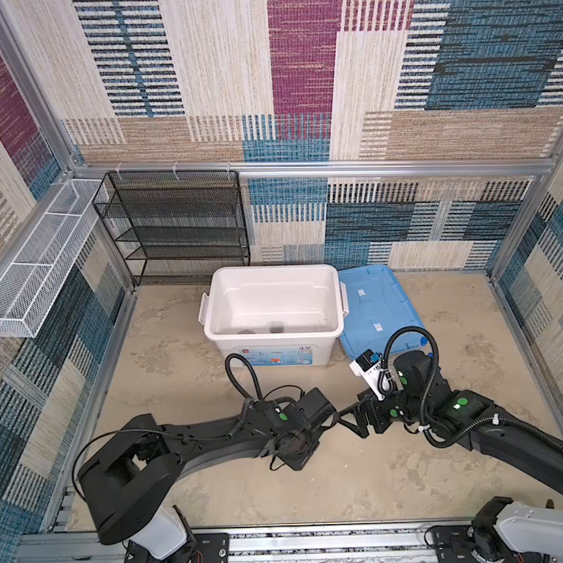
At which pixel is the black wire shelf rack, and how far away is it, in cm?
(166, 227), 112.2 cm
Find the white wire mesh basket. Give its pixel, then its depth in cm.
(21, 302), 71.7 cm
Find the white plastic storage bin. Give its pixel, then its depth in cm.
(262, 315), 112.0 cm
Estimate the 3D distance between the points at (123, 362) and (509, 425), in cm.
93.0
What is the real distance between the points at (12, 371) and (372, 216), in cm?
95.4
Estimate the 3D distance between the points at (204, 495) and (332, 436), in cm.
31.3
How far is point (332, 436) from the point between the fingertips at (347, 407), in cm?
15.1
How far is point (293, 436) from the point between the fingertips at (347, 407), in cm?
21.5
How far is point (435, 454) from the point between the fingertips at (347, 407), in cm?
25.3
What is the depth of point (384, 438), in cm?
71.1
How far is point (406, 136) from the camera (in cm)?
94.1
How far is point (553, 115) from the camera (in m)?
0.904
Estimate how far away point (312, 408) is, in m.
0.668
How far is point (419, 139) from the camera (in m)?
0.945
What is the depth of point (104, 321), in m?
1.118
